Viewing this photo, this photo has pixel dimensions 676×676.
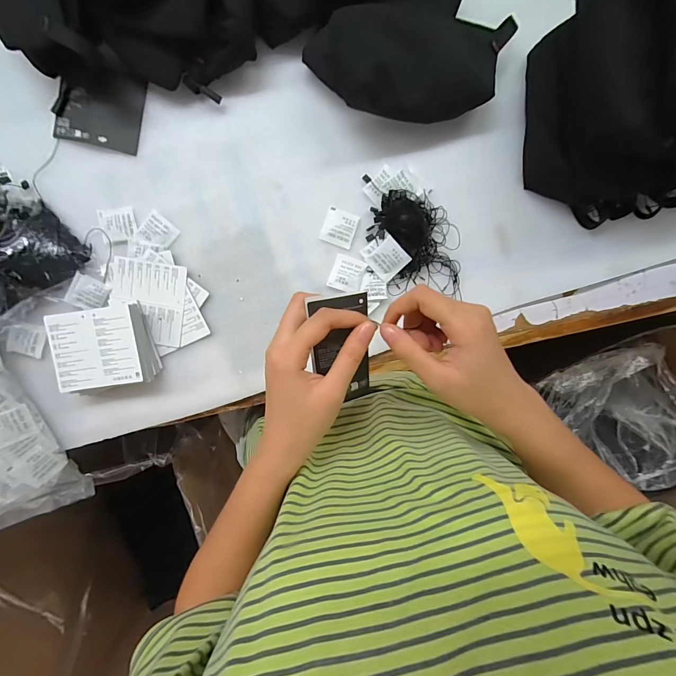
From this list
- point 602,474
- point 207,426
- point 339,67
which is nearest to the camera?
point 602,474

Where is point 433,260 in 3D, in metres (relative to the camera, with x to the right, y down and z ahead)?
(0.117, -0.096, 0.411)

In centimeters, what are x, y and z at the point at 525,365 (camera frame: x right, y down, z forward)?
(33.5, 5.0, 59.3)

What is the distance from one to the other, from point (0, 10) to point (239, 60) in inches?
9.54

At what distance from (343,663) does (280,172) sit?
44.2 cm

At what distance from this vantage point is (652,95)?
0.982ft

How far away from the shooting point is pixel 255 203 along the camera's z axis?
41.2 centimetres

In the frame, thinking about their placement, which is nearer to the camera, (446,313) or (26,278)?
(446,313)

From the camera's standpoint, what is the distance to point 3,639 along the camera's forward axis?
67.2cm

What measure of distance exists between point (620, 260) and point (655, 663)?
0.429m

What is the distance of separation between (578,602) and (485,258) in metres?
0.351

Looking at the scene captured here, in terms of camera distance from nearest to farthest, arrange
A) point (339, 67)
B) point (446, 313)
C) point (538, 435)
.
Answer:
1. point (446, 313)
2. point (538, 435)
3. point (339, 67)

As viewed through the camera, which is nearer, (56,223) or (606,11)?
(606,11)

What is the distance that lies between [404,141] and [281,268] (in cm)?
21.7

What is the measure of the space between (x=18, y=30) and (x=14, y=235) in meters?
0.210

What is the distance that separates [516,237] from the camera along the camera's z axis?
42.0 cm

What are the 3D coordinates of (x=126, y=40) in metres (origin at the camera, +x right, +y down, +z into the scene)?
(-0.225, -0.317, 0.354)

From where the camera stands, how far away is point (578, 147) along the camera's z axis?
1.171 feet

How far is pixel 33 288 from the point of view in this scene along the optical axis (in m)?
0.392

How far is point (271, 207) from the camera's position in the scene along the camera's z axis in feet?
1.349

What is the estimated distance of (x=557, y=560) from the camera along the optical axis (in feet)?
0.587

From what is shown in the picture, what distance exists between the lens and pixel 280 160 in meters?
0.407

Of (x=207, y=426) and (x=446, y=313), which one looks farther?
(x=207, y=426)
